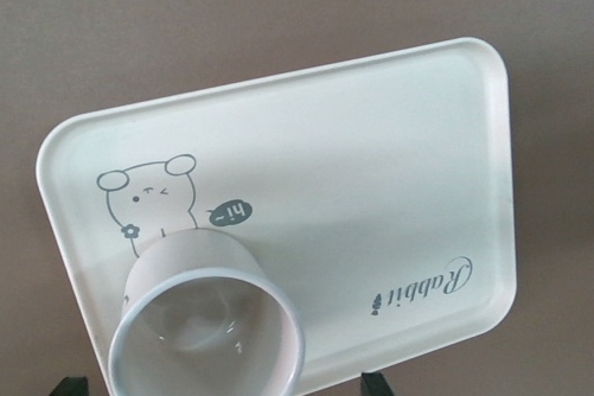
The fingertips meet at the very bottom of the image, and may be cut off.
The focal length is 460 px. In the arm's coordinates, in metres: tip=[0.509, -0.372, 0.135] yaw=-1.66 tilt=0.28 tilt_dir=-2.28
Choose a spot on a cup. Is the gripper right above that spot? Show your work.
Cup: pixel (205, 356)
Where the gripper would land: (190, 256)
Offset right in the image ≈ 0.004 m
Offset up in the image ≈ -0.060 m
Image right, in the arm's axes = (cos(yaw), sin(yaw)) = (cos(-1.66), sin(-1.66)) = (-0.089, -0.996)
Image up, in the arm's axes = (-sin(yaw), cos(yaw)) = (0.996, -0.089)
Move = offset right × image right + offset up × image up = 0.004 × (-0.089, -0.996) + (-0.060) × (0.996, -0.089) = (-0.060, 0.001) m
Goal = tip + move = (0.509, -0.372) + (-0.060, 0.001) = (0.449, -0.371) m
Length of the move = √((-0.060)² + 0.001²) = 0.060 m
Lined up (within 0.02 m)? 0.060 ≥ 0.02, so no
